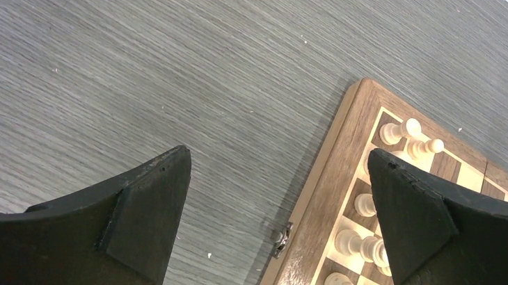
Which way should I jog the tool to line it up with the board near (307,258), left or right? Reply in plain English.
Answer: Easy: right.
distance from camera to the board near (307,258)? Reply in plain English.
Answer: Estimated at 7.9 in.
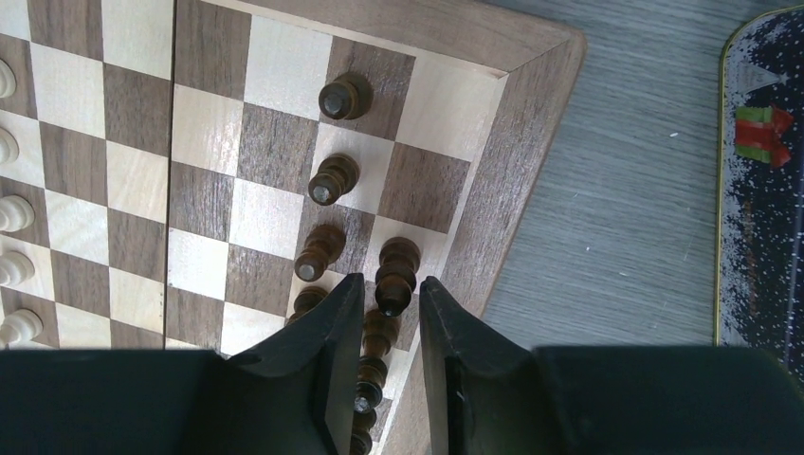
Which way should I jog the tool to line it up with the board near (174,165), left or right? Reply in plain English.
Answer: Easy: left.
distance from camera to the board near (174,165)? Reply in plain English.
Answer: Estimated at 6.6 in.
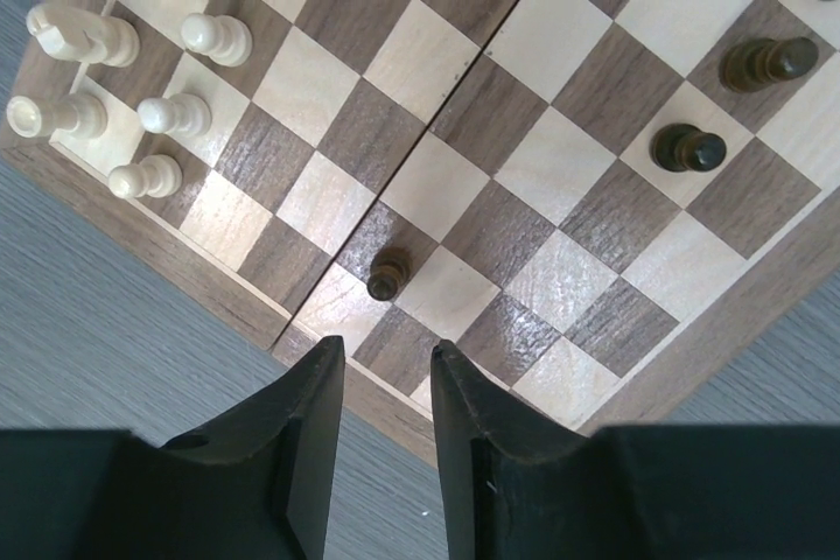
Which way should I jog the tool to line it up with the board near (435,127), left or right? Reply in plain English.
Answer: Easy: right.
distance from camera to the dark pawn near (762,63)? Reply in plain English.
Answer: Estimated at 5.5 in.
